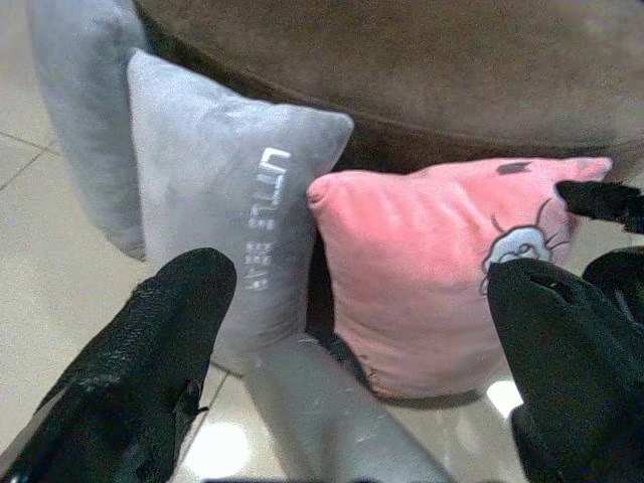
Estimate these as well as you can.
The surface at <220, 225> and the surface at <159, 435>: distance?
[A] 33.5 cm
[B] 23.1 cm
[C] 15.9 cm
[A] 33.5 cm

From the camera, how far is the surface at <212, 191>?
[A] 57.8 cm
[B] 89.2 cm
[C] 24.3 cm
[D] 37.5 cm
[D] 37.5 cm

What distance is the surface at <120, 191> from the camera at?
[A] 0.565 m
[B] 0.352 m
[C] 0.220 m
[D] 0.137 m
[A] 0.565 m

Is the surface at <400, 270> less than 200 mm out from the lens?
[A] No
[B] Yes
[A] No

